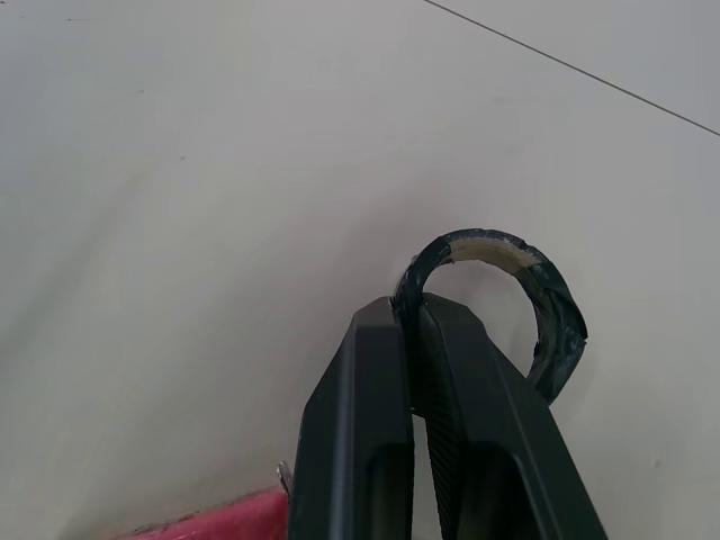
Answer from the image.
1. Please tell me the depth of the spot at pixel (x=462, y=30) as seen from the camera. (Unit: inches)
I'd estimate 6.7 in.
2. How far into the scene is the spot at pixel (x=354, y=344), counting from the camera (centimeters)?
It's roughly 7.0 cm from the lens.
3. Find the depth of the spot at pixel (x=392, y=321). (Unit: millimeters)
Looks like 76 mm.
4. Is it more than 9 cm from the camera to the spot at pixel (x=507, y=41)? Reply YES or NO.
YES.
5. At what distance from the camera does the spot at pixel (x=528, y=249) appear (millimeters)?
It's roughly 88 mm from the lens.
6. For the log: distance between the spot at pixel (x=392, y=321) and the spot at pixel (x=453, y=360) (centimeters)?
~1.4 cm
